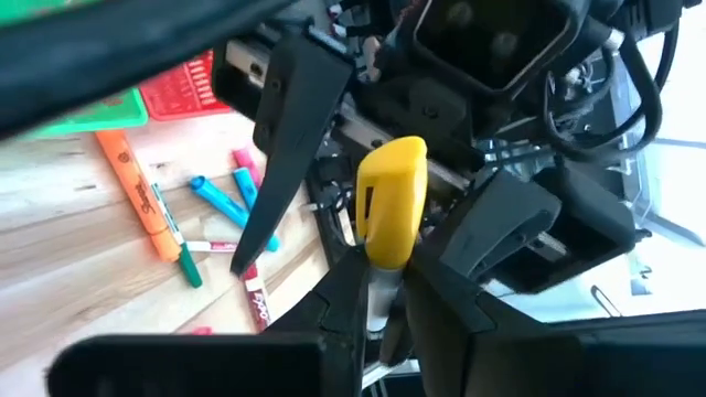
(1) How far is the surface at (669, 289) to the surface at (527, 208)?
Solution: Around 437.0 cm.
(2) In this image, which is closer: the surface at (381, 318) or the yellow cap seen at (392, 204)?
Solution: The yellow cap seen at (392, 204).
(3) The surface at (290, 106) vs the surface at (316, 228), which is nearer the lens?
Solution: The closer one is the surface at (290, 106).
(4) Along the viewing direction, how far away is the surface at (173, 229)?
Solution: The surface at (173, 229) sits about 32.2 cm away.
